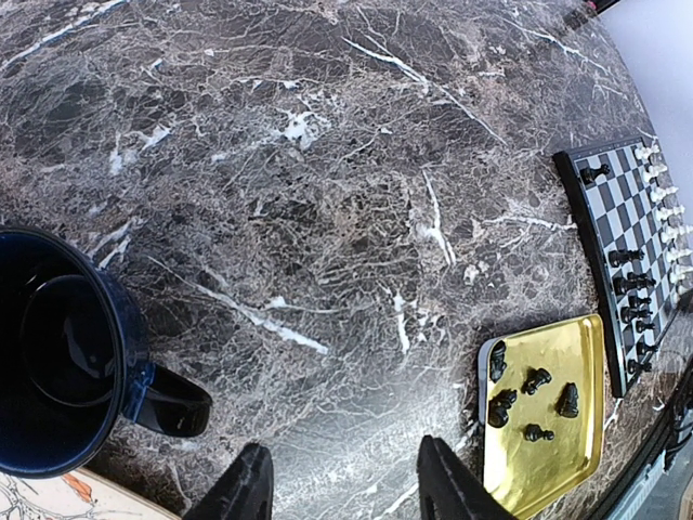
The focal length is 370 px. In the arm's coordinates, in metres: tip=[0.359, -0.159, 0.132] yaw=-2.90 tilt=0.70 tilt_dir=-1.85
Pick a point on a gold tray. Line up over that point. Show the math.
Gold tray: pixel (527, 473)
Where the gripper would land: (265, 391)
Gap right in the image ≈ 0.223 m
Gap up in the image ≈ -0.105 m
Image right, in the arm's axes = (cos(yaw), sin(yaw)) = (cos(-2.90), sin(-2.90)) = (-0.971, -0.239)
Image up, in the arm's axes = (-sin(yaw), cos(yaw)) = (0.239, -0.971)
Move = gap right × image right + gap up × image up = 0.223 × (-0.971, -0.239) + (-0.105) × (0.239, -0.971) = (-0.242, 0.049) m
New position = tip + move = (0.359, -0.159) + (-0.242, 0.049) = (0.117, -0.110) m
Distance to move = √((-0.242)² + 0.049²) = 0.247 m
Lined up already (within 0.02 m)? 0.247 ≥ 0.02, so no
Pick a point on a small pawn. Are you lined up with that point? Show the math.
Small pawn: pixel (533, 432)
Where the gripper would land: (265, 391)
Gap right in the image ≈ 0.218 m
Gap up in the image ≈ -0.062 m
Image right, in the arm's axes = (cos(yaw), sin(yaw)) = (cos(-2.90), sin(-2.90)) = (-0.971, -0.239)
Image up, in the arm's axes = (-sin(yaw), cos(yaw)) = (0.239, -0.971)
Move = gap right × image right + gap up × image up = 0.218 × (-0.971, -0.239) + (-0.062) × (0.239, -0.971) = (-0.226, 0.008) m
New position = tip + move = (0.359, -0.159) + (-0.226, 0.008) = (0.133, -0.151) m
Distance to move = √((-0.226)² + 0.008²) = 0.226 m
Lined up (within 0.02 m)? 0.226 ≥ 0.02, so no
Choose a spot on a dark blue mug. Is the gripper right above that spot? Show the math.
Dark blue mug: pixel (78, 368)
Where the gripper would land: (265, 391)
Gap right in the image ≈ -0.107 m
Gap up in the image ≈ 0.011 m
Image right, in the arm's axes = (cos(yaw), sin(yaw)) = (cos(-2.90), sin(-2.90)) = (-0.971, -0.239)
Image up, in the arm's axes = (-sin(yaw), cos(yaw)) = (0.239, -0.971)
Move = gap right × image right + gap up × image up = -0.107 × (-0.971, -0.239) + 0.011 × (0.239, -0.971) = (0.107, 0.015) m
New position = tip + move = (0.359, -0.159) + (0.107, 0.015) = (0.466, -0.144) m
Distance to move = √(0.107² + 0.015²) = 0.108 m
Lined up (within 0.02 m)? 0.108 ≥ 0.02, so no
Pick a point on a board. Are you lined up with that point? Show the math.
Board: pixel (612, 206)
Where the gripper would land: (265, 391)
Gap right in the image ≈ 0.371 m
Gap up in the image ≈ 0.154 m
Image right, in the arm's axes = (cos(yaw), sin(yaw)) = (cos(-2.90), sin(-2.90)) = (-0.971, -0.239)
Image up, in the arm's axes = (-sin(yaw), cos(yaw)) = (0.239, -0.971)
Move = gap right × image right + gap up × image up = 0.371 × (-0.971, -0.239) + 0.154 × (0.239, -0.971) = (-0.323, -0.238) m
New position = tip + move = (0.359, -0.159) + (-0.323, -0.238) = (0.036, -0.397) m
Distance to move = √((-0.323)² + (-0.238)²) = 0.401 m
Lined up (within 0.02 m)? 0.401 ≥ 0.02, so no
